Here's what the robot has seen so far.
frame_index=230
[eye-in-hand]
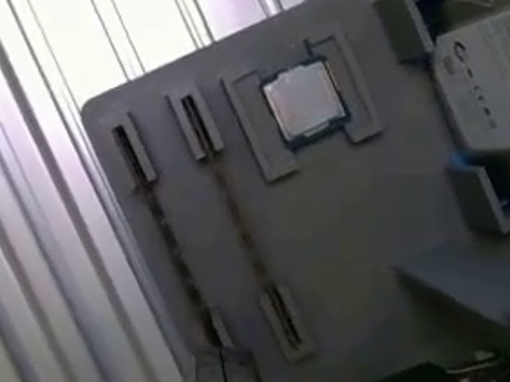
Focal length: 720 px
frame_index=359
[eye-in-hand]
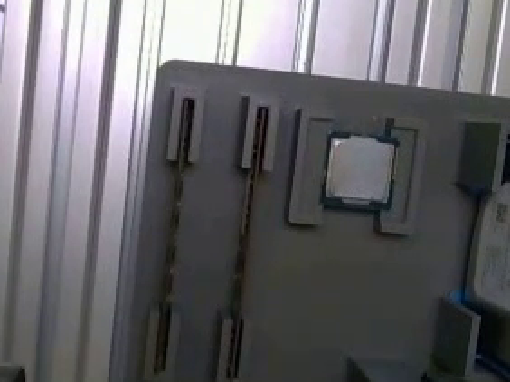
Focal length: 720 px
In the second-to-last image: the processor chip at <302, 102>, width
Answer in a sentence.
The width across the processor chip at <302, 102> works out to 3 cm.
